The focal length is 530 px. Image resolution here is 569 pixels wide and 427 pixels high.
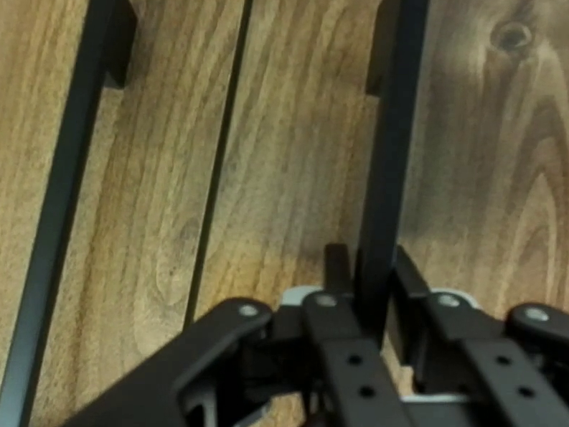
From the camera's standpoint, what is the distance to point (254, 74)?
0.757 ft

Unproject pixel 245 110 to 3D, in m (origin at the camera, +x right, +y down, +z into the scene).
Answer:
(-0.017, -0.045, 0.228)

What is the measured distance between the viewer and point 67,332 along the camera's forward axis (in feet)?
0.69

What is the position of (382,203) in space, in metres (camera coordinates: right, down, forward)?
(0.028, -0.003, 0.154)

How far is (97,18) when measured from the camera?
0.20 metres

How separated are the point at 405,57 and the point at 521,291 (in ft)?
0.39

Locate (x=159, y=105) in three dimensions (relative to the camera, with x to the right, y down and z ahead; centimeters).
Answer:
(-5.4, -4.7, 22.7)

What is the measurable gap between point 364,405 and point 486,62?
0.647ft

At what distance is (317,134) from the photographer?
22.8 centimetres

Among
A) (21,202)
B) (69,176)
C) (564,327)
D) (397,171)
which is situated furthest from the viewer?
(21,202)

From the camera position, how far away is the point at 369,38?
236 millimetres

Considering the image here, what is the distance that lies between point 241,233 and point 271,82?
0.221 feet

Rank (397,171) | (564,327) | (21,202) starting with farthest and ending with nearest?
(21,202) → (397,171) → (564,327)

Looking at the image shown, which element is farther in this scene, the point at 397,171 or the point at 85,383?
the point at 85,383

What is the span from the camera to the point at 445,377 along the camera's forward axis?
10.9 centimetres

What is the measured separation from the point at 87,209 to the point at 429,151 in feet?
0.49

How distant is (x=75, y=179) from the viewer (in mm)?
189

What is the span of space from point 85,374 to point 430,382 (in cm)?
14.6

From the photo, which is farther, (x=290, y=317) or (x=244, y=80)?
(x=244, y=80)

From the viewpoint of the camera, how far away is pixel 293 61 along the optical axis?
0.763 ft

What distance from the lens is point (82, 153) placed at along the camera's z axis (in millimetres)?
191

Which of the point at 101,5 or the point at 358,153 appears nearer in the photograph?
the point at 101,5

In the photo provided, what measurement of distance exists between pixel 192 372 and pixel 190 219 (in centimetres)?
12.6
